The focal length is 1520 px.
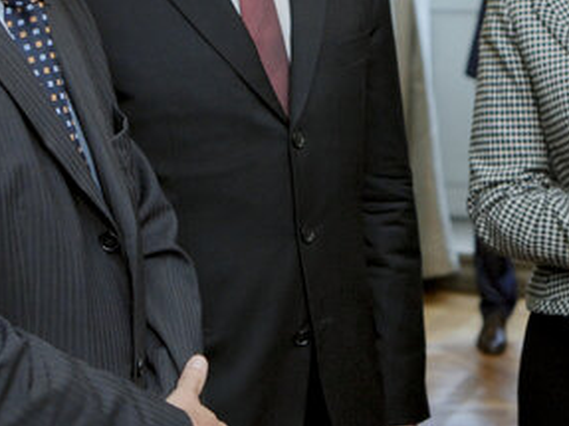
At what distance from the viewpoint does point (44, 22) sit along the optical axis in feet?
6.10

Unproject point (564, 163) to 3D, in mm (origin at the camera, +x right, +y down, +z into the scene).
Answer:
(447, -78, 2409)

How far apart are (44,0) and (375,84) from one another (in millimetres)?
696

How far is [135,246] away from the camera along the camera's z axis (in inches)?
71.5

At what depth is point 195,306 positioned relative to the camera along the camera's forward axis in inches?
78.2

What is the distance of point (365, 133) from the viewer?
95.1 inches

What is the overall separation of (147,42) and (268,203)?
0.29 m

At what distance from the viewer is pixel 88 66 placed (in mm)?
1921

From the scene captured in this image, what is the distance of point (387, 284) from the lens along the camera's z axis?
245 centimetres

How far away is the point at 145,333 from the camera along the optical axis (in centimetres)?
185

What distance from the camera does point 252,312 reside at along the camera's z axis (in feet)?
7.37

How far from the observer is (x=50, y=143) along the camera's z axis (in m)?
1.68

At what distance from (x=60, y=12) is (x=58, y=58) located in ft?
0.32

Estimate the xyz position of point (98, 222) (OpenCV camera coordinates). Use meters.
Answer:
(-0.21, 0.01, 1.76)

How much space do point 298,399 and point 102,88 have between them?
0.61m

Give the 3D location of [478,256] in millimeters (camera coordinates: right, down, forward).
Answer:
(748, 170, 5851)
